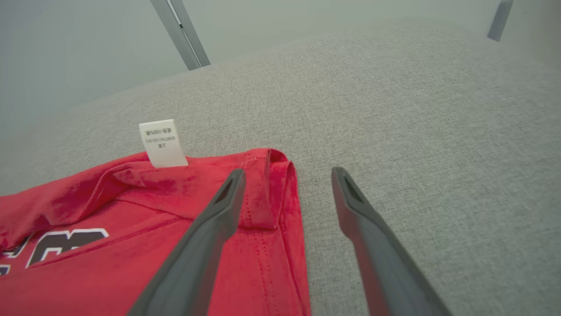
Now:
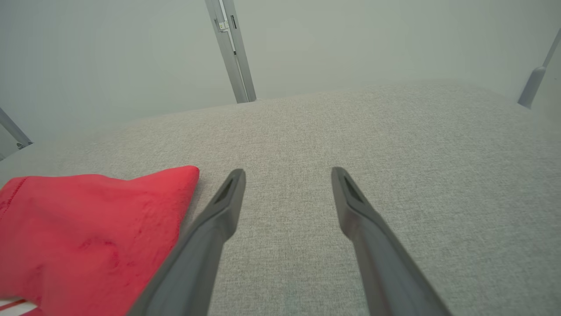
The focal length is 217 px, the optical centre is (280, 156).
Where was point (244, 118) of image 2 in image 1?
[179, 88]
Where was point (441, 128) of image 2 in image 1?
[388, 68]
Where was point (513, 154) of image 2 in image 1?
[464, 86]
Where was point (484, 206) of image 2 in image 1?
[426, 148]
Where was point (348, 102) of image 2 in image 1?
[293, 53]
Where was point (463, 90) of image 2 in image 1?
[417, 24]
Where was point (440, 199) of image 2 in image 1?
[378, 147]
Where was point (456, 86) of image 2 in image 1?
[411, 21]
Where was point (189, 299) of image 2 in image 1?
on the gripper
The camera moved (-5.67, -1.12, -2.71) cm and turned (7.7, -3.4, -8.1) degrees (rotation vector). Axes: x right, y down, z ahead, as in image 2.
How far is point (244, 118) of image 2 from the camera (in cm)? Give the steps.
Same point in image 1: (179, 88)
Lens distortion: small
Corrected for the turn = (179, 88) rotated by (-7.7, 3.4, 8.1) degrees = (205, 108)
Disparity in x = 205 − 244 = -39 px
Pixels from centre = 205 − 280 = -75 px
Depth = (focal length × move right − pixels from centre × move ahead) ÷ disparity = (217 × (-5.67) − (-75) × (-2.71)) ÷ (-39) = (-1230.39 − 203.25) ÷ (-39) = -1433.64 ÷ (-39) = 36.8 cm
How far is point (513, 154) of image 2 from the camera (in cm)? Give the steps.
Same point in image 1: (464, 86)
Lens distortion: too large to triangulate
Depth ≈ 21.9 cm
